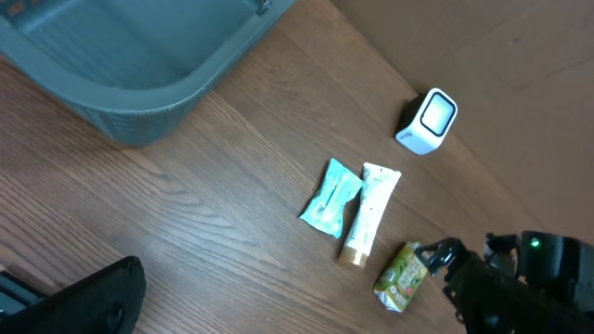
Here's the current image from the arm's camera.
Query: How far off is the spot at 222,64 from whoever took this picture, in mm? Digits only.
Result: 314
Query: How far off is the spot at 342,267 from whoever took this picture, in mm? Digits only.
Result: 553
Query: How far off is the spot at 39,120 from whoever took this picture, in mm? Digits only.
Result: 398
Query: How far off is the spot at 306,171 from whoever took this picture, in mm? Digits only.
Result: 561
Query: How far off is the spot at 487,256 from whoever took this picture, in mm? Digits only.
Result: 467
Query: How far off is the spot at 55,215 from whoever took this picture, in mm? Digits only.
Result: 386
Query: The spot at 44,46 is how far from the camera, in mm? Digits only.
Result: 415
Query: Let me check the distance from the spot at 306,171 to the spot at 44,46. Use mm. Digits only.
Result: 434
